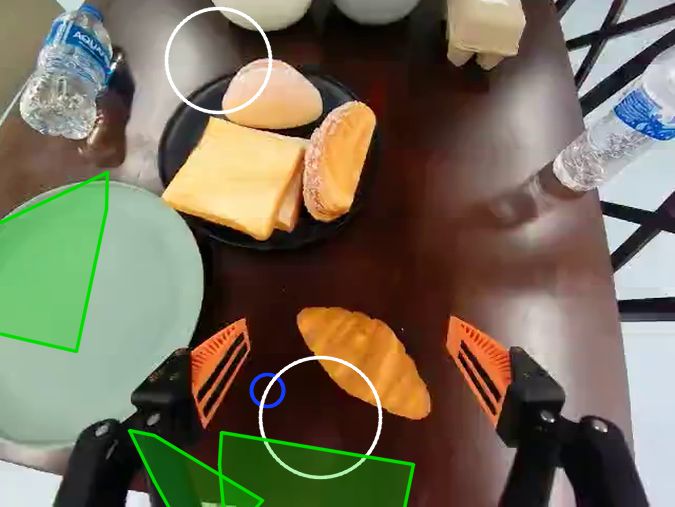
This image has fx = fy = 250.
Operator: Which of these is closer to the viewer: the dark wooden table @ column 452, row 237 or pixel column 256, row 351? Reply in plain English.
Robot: Pixel column 256, row 351.
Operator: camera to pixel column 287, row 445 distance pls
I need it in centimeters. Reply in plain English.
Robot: About 23.0 centimeters from the camera.
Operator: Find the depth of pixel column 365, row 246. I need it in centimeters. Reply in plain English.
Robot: About 28.7 centimeters from the camera.
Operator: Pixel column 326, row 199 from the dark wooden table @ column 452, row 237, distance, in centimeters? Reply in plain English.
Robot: I get 15.6 centimeters.
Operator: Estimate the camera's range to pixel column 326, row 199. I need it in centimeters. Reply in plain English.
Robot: Depth: 24.1 centimeters.
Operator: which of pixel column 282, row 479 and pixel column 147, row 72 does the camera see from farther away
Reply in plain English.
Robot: pixel column 147, row 72
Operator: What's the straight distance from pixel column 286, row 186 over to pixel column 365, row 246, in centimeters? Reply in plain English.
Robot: I get 10.6 centimeters.
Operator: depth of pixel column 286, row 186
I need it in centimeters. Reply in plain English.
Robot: Close to 26.1 centimeters.
